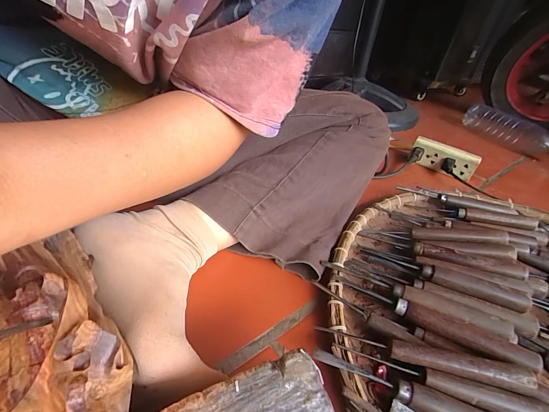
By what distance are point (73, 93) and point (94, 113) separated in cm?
2.1

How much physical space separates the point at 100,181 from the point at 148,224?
0.14m

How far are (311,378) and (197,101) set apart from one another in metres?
0.21

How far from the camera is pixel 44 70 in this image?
0.24 meters

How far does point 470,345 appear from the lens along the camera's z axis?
0.827 ft

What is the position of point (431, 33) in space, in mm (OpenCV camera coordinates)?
(531, -582, 974)

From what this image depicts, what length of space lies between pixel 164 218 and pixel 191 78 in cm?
13.9

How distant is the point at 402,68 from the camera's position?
3.519 ft

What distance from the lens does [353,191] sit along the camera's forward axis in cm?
43.9

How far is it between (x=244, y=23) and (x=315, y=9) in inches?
2.06

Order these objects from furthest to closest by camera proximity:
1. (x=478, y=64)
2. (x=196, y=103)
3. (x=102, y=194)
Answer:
(x=478, y=64)
(x=196, y=103)
(x=102, y=194)

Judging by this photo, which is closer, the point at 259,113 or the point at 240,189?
the point at 259,113

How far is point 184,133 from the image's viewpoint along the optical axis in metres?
0.20

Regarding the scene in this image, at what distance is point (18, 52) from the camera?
227mm

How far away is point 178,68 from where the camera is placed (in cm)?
21.9

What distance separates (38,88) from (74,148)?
17.3 cm

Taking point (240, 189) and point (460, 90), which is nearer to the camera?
point (240, 189)

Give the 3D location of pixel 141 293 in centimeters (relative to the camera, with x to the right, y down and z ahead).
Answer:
(-10.0, 6.6, 21.8)

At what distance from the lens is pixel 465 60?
1042 mm

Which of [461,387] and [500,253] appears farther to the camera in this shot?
[500,253]

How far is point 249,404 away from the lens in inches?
6.29

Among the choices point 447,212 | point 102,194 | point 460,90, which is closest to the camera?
point 102,194

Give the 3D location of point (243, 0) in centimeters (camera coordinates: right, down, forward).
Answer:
(-1.9, -12.7, 17.9)
